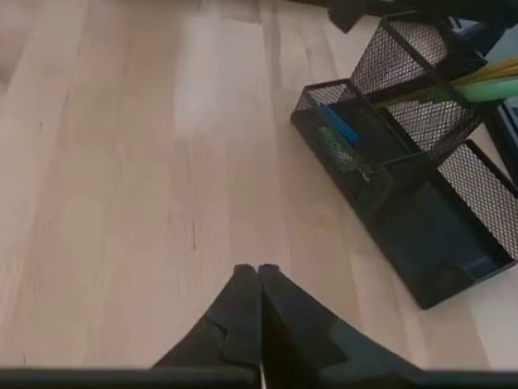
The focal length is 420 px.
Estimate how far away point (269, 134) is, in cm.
37.7
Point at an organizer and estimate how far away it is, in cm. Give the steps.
Pixel: (456, 226)
Edge pixels: (363, 56), (509, 265)
Apparent size = √((509 - 363)² + (265 - 56)²) = 255 px
Real size ≈ 21.7 cm
Distance = focal length · real size / apparent size = 420 · 21.7 / 255 = 35.7 cm
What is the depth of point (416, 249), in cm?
33.4
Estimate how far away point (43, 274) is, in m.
0.27
